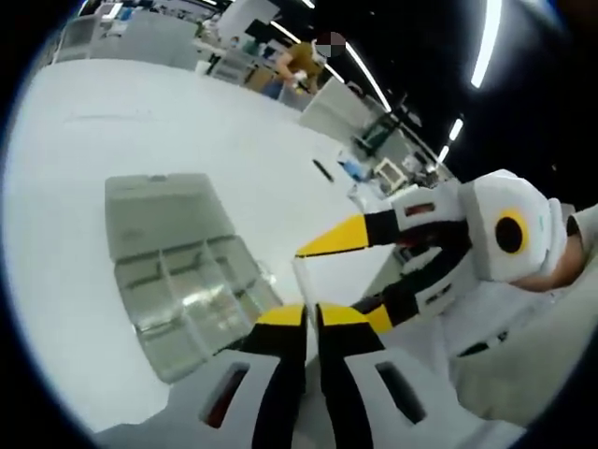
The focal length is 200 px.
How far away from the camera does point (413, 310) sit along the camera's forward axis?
0.372ft

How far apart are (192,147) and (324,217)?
1.200 ft

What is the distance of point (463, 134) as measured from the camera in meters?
3.348

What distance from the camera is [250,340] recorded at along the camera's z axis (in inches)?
2.70

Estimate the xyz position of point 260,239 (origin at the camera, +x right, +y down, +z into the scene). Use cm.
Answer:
(-7.9, 3.6, 32.5)

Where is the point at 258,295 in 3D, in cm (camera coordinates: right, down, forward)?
(-6.2, 9.6, 23.1)

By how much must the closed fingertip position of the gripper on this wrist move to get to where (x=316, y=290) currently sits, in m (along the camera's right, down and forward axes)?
(0.018, 0.074, 0.204)

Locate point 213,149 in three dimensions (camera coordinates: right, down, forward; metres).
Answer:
(-0.215, -0.158, 0.399)

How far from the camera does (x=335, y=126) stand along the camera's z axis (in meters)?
1.356

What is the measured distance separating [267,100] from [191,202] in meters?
1.106

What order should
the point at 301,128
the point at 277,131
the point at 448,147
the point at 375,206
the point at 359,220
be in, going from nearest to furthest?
the point at 359,220 < the point at 277,131 < the point at 375,206 < the point at 301,128 < the point at 448,147

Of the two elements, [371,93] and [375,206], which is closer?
[375,206]

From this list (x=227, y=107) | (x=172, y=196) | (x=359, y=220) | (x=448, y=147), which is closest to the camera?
(x=359, y=220)

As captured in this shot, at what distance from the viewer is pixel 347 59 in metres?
3.736

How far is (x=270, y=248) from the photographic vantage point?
328 mm

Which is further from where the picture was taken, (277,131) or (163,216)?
(277,131)

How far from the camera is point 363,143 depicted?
2.000m

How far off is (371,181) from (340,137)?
0.599 meters

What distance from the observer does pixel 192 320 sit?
0.565ft

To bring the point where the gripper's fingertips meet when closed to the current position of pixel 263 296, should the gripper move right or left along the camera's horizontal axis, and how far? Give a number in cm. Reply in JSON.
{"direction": "left", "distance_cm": 5.1}

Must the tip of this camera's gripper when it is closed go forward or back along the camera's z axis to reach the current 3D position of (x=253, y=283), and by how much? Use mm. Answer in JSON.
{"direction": "forward", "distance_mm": 109}

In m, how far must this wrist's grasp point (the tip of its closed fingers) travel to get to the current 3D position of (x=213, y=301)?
0.146

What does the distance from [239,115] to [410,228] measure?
71.1 cm

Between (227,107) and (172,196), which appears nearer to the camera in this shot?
(172,196)

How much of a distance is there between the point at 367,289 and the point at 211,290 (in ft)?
1.131

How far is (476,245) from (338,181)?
71.3 cm

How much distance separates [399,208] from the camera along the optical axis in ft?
0.405
